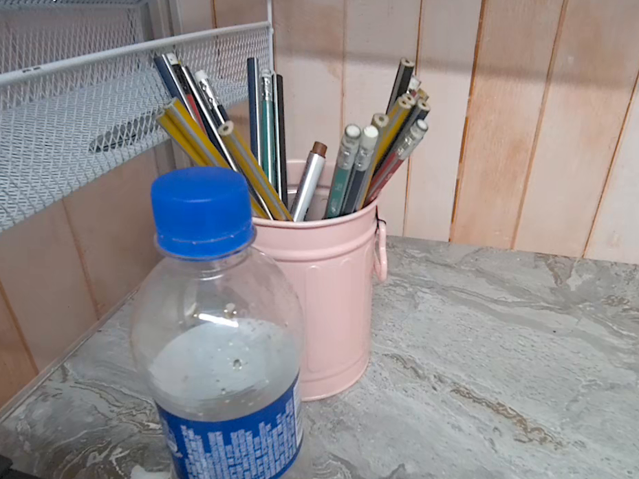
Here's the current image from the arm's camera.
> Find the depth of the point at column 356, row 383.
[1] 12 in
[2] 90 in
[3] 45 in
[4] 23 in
1
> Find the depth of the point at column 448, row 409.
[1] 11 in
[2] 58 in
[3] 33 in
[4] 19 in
1
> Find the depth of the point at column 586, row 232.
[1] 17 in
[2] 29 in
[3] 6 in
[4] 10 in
1
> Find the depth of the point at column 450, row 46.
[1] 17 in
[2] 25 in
1
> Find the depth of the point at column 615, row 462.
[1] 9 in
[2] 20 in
1
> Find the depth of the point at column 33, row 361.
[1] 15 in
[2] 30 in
1
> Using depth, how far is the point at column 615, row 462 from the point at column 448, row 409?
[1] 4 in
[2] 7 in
1
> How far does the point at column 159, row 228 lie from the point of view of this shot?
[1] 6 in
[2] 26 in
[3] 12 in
1
